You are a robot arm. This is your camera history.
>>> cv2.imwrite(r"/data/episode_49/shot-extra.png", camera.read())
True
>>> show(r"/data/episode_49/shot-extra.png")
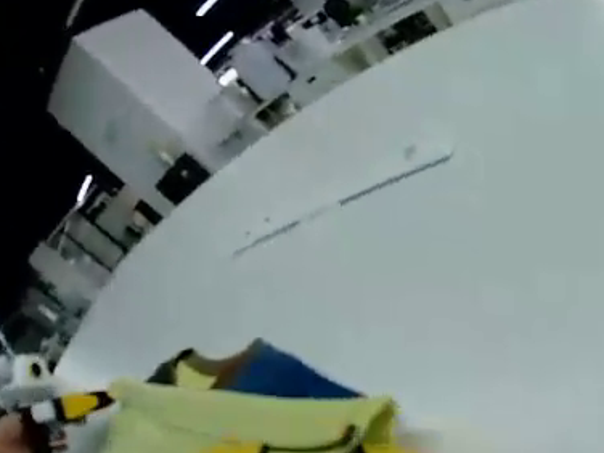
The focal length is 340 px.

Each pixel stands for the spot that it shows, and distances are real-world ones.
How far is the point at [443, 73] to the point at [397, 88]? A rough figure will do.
Approx. 9 centimeters
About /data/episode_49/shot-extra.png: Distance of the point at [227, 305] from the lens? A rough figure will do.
Approx. 34 centimeters
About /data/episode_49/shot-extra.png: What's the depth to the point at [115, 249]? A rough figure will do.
Approx. 581 centimeters
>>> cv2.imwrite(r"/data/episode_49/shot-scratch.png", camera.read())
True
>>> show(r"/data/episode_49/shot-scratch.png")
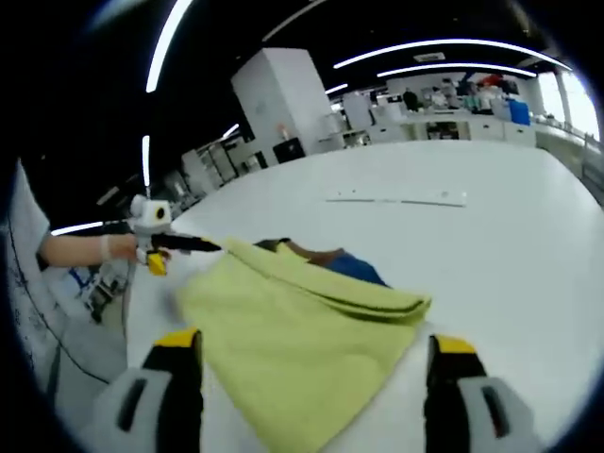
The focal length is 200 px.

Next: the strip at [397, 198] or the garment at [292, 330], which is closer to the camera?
The garment
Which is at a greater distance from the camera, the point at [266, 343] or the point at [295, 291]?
The point at [295, 291]
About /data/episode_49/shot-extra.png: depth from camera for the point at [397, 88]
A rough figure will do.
Approx. 50 centimeters
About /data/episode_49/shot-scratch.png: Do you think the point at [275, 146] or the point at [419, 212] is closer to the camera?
The point at [419, 212]
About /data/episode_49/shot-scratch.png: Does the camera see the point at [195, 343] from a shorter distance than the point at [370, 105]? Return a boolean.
True
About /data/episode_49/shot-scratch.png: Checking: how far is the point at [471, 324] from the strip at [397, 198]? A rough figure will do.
Approx. 27 centimeters
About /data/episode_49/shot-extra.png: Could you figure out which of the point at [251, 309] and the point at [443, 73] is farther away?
The point at [443, 73]
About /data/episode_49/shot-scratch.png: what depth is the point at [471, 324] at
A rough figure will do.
Approx. 12 centimeters
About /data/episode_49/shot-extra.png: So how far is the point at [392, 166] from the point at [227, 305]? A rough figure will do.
Approx. 22 centimeters
